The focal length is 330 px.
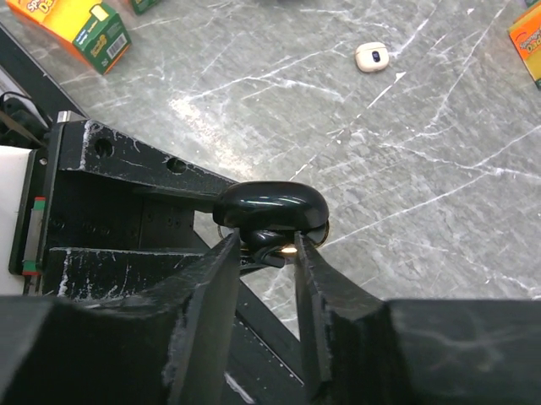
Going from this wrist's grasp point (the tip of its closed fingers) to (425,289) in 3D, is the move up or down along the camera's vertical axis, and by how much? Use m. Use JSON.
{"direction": "down", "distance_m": 0.121}

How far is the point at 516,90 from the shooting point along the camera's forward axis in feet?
1.915

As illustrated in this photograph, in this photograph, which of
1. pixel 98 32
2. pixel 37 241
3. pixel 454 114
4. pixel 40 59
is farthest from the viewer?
pixel 454 114

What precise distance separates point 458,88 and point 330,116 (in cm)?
24.0

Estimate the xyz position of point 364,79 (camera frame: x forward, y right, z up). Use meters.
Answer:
(0.545, 0.145, 0.200)

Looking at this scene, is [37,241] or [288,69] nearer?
[37,241]

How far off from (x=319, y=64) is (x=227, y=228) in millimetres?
455

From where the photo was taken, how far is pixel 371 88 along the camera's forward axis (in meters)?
0.545

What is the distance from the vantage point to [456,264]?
1.732 ft

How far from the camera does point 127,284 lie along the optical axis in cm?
13.5

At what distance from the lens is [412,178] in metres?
0.536

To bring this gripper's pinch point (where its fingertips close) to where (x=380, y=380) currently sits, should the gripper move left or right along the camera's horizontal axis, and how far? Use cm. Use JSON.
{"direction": "right", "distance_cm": 1.6}

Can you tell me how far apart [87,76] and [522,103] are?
0.722 meters

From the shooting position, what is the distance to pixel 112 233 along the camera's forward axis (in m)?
0.152

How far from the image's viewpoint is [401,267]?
51.5cm

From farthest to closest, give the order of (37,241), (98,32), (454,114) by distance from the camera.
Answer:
(454,114)
(98,32)
(37,241)

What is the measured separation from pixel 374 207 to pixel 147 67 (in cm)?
40.9

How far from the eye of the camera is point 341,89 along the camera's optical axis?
0.538 meters

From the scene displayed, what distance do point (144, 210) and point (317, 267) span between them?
4.24 inches

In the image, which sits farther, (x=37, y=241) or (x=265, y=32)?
(x=265, y=32)

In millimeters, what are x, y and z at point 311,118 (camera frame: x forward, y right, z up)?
(524, 55, 130)

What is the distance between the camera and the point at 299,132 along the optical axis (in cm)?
51.9

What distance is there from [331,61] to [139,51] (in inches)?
11.89

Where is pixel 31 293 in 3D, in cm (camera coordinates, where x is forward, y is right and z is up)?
(12.6, -9.4, -3.6)

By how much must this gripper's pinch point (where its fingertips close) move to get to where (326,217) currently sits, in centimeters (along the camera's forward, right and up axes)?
(0.4, 2.8, 1.1)

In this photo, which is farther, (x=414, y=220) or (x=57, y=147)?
(x=414, y=220)

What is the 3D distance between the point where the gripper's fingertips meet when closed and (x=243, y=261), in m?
0.021
